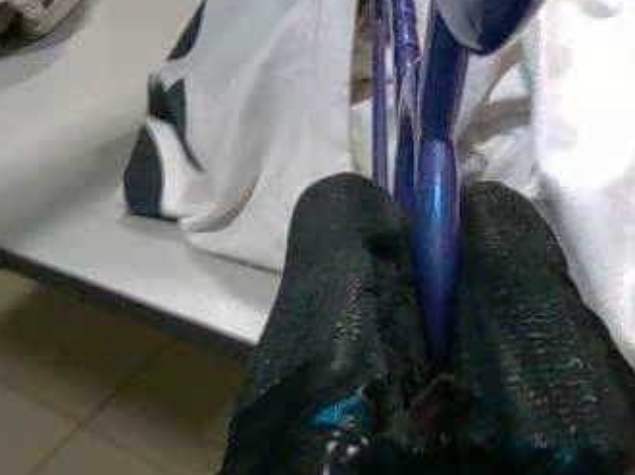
Query: Which one's nearer, point 222,320 or point 162,216?
Result: Point 222,320, by the look of it.
Query: Out of point 403,368 and point 208,331, which is closer in?
Result: Point 403,368 is closest.
Query: Find the distance between point 304,116 and the camera. Answer in millimetres. Roughly is fine.
Result: 332 millimeters, roughly.
Query: From where this photo was taken, how far away is point 466,197, in millimetres? Roughly is fine.
Result: Approximately 84 millimeters.
Query: Is point 258,389 at less than 140 millimeters from the camera? Answer yes or no.
Result: Yes.
